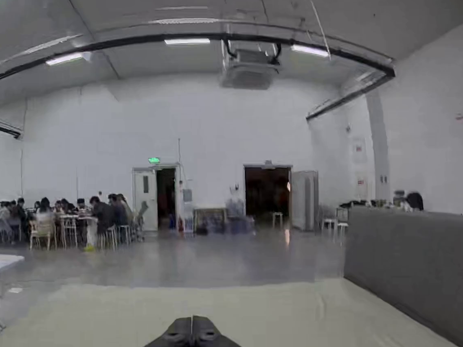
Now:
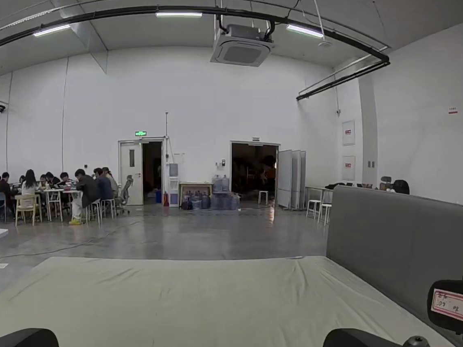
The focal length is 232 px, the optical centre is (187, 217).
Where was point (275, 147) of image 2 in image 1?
[288, 169]
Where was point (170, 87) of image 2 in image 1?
[182, 113]
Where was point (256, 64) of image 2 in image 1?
[265, 87]
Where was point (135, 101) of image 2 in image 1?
[148, 128]
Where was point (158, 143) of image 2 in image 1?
[172, 170]
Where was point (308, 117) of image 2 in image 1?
[318, 137]
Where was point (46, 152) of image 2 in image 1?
[60, 178]
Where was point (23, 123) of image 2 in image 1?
[38, 149]
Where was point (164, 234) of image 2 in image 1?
[179, 259]
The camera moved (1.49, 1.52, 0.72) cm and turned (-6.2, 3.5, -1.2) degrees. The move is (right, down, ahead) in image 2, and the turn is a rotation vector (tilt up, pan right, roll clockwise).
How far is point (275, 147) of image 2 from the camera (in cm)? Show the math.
In image 1: (288, 169)
Lens distortion: too large to triangulate
Depth by eye ≈ 700.8 cm
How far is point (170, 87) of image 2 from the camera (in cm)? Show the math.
In image 1: (182, 113)
Lens distortion: too large to triangulate
Depth by eye ≈ 645.4 cm
